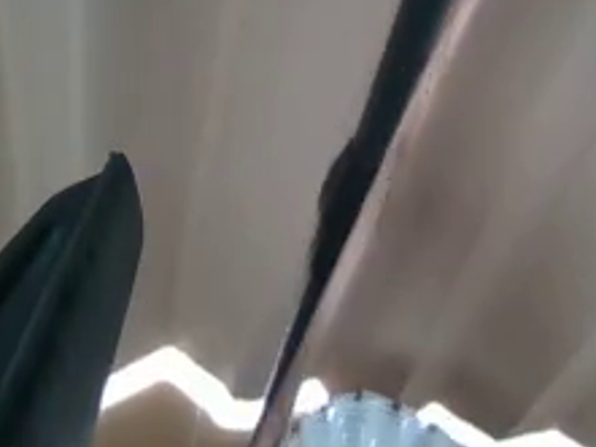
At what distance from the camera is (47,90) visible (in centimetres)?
80.6

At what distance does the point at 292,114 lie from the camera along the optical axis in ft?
2.715

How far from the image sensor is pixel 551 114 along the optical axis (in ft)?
2.700

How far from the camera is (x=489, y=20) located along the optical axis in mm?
723

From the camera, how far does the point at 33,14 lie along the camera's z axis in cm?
73.4

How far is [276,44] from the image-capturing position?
0.753 m

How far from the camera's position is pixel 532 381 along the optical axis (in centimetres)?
119.6

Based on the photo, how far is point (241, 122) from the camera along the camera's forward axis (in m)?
0.835

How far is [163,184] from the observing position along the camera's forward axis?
2.974 ft
